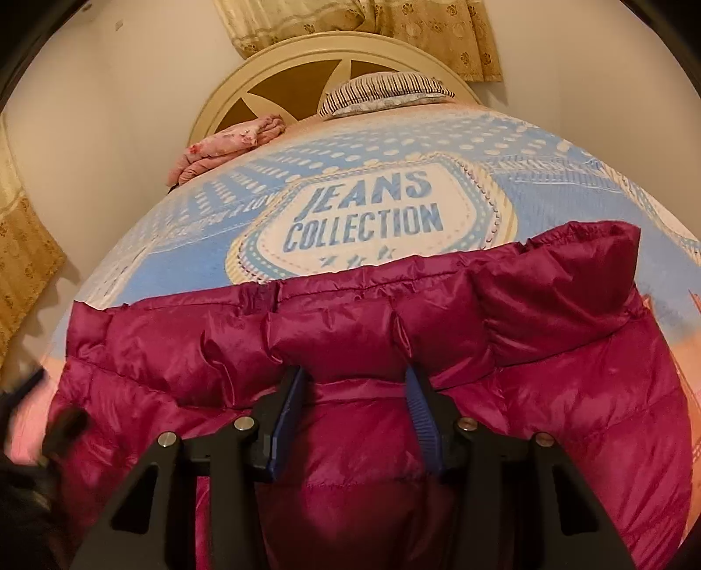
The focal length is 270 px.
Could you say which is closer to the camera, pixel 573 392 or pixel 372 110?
pixel 573 392

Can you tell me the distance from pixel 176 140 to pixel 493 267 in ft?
6.756

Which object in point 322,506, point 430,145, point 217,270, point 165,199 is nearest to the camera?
point 322,506

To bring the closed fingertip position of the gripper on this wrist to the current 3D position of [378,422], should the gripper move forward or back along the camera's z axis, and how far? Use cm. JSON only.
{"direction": "back", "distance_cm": 3.0}

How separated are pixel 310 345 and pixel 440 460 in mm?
70

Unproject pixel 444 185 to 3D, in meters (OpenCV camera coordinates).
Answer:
(0.114, -0.147, 0.301)

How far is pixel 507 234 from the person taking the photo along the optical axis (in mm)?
217

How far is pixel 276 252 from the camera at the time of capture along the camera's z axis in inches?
11.40

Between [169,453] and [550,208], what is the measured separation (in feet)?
1.150

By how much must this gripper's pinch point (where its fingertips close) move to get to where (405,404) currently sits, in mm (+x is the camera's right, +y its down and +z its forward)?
(20, 6, -25)

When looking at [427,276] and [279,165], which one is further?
[279,165]

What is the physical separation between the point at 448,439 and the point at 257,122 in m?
1.358

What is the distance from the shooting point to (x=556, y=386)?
0.090 m

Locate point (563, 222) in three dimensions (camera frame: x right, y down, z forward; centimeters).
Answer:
(21.6, -8.2, 20.5)

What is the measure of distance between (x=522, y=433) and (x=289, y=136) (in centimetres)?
119.5

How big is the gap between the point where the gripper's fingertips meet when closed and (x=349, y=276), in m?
0.051

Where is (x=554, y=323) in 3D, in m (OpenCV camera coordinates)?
(0.096, 0.010, 0.102)

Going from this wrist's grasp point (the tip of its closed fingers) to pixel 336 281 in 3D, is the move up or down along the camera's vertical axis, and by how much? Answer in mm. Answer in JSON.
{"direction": "up", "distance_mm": 47}

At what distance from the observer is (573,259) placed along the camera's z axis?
0.323ft

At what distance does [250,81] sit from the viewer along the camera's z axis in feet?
3.490

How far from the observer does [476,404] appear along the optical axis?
0.315ft

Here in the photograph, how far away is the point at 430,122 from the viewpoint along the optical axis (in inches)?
24.07

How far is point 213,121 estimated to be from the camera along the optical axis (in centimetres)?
122.2

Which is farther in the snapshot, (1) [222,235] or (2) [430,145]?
(2) [430,145]

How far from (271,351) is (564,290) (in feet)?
0.463

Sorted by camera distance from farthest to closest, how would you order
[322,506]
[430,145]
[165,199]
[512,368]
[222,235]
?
1. [165,199]
2. [430,145]
3. [222,235]
4. [512,368]
5. [322,506]

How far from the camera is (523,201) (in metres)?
0.241
